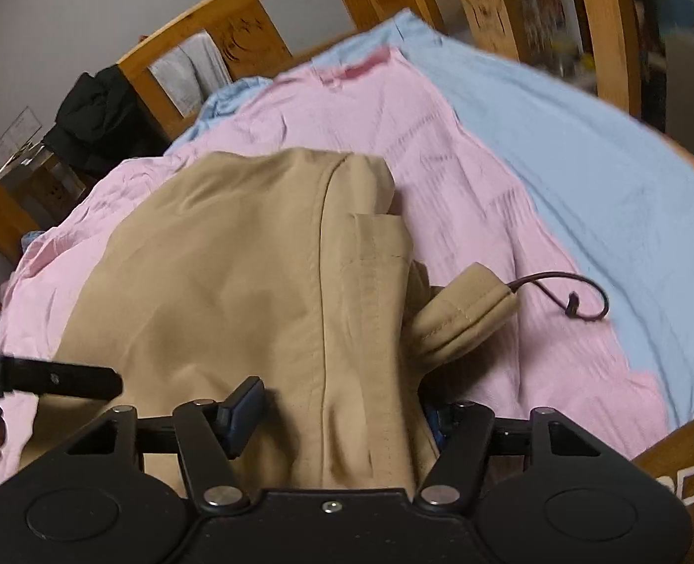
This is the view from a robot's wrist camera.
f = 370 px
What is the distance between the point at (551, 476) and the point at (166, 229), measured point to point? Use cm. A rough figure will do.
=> Estimated: 20 cm.
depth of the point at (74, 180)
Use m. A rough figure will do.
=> 0.97 m.
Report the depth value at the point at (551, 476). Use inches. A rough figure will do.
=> That's 2 in.
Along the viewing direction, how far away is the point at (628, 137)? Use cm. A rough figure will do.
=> 21 cm or so.
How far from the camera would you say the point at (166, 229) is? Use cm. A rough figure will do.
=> The camera is 19 cm from the point at (166, 229).
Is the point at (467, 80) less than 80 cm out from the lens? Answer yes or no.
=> yes
